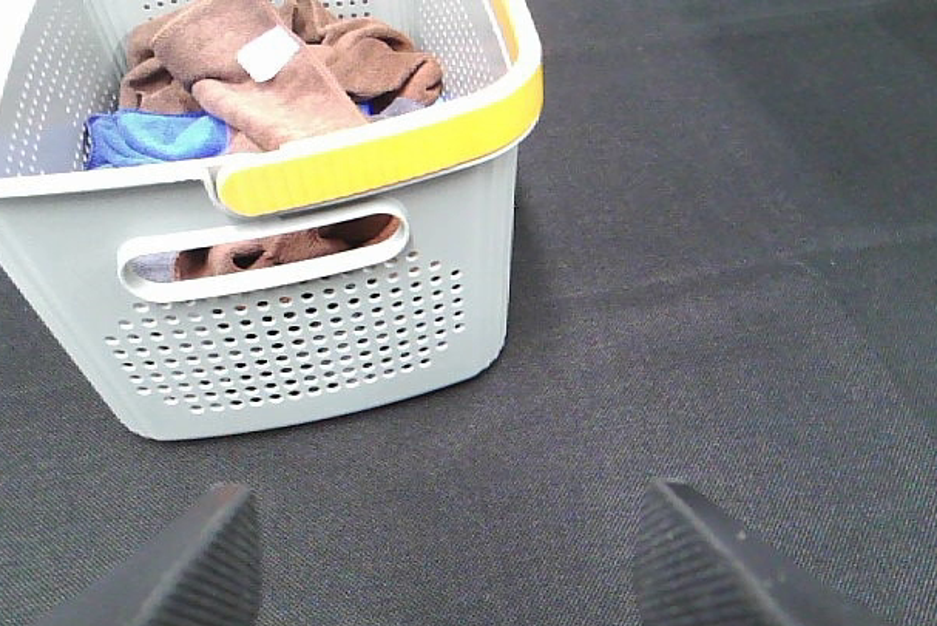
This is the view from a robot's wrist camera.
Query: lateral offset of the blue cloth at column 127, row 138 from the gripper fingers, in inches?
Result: left 7.6 inches
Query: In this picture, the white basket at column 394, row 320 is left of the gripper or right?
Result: left
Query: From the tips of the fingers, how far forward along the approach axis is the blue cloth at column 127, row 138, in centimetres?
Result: 39.2 centimetres
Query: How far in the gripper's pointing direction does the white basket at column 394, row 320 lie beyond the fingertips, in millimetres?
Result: 251 millimetres
